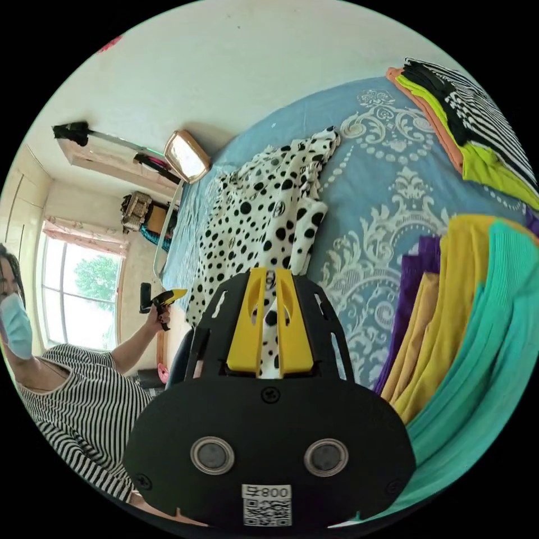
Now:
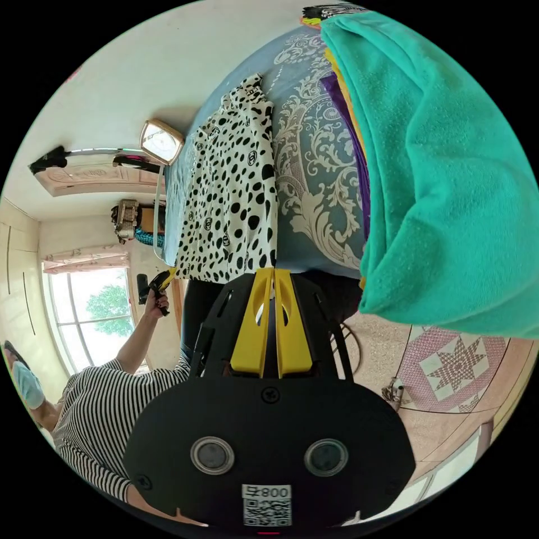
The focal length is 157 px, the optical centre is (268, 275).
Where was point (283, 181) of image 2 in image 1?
hidden
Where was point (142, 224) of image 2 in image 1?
[150, 221]
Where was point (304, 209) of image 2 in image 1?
hidden
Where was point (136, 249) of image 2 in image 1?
[138, 241]
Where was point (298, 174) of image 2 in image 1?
hidden
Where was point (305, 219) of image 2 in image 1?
hidden
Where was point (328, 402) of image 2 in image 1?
on the gripper
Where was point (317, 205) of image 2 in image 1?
hidden
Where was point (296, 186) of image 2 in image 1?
hidden
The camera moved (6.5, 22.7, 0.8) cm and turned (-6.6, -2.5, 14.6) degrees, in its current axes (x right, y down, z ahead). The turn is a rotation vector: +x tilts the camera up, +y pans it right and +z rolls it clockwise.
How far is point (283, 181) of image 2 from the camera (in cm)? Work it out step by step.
Match in image 1: hidden, so can't triangulate
Estimated depth ≈ 22.3 cm
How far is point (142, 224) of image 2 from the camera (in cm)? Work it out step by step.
Match in image 1: (150, 221)
Lens distortion: too large to triangulate
Estimated depth ≈ 177.9 cm
